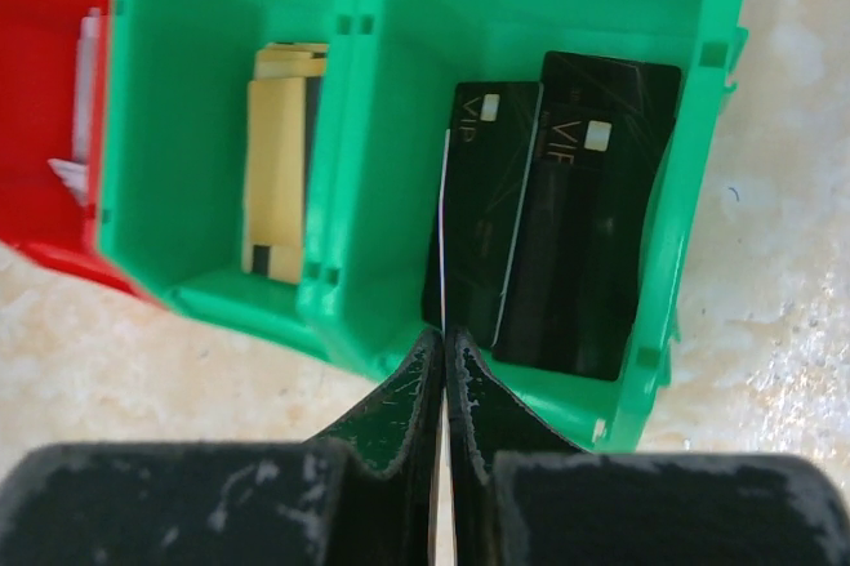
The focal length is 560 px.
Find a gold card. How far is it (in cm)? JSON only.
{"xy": [277, 166], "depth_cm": 28.5}
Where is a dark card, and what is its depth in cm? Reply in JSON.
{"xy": [480, 232], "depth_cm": 23.5}
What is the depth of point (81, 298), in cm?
37.4
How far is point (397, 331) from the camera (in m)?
0.248
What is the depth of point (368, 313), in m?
0.222
